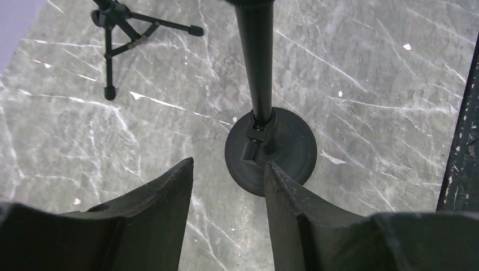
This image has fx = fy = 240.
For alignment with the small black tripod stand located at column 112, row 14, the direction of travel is left.
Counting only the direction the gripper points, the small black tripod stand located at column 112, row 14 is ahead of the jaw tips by 9.5 inches.
